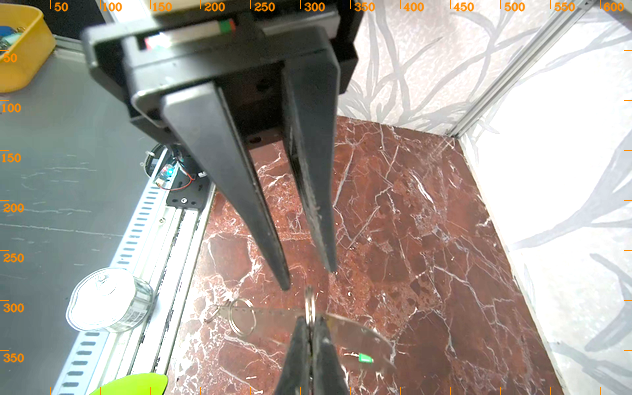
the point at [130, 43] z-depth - 7.4 cm
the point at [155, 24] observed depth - 7.5 cm
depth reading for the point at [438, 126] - 78.4 cm
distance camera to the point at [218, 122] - 7.5 cm
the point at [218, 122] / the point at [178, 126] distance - 1.3 cm
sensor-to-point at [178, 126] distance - 7.3 cm
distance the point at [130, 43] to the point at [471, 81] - 83.5 cm
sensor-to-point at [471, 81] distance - 65.1 cm
